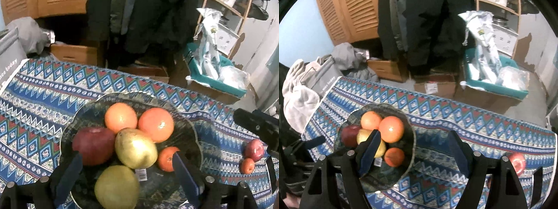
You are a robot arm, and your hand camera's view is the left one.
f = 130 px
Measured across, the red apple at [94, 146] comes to 6.6 centimetres.
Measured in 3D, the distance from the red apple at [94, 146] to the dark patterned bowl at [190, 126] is 17.5 centimetres.
